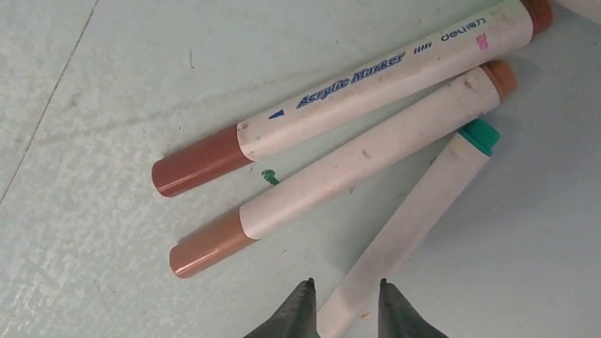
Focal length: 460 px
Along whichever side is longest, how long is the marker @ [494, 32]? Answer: 13 cm
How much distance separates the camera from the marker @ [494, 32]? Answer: 13 cm
